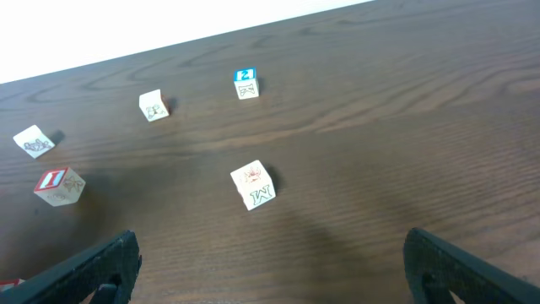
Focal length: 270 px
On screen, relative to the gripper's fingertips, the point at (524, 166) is higher.
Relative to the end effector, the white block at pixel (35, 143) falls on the left.
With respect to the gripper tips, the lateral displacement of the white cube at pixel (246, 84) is 0.030 m left.
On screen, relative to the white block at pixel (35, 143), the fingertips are lower.
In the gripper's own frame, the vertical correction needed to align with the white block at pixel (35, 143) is 0.073 m down.
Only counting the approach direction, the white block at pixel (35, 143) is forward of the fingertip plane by 0.268 m.
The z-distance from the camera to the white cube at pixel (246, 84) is 0.372 m.
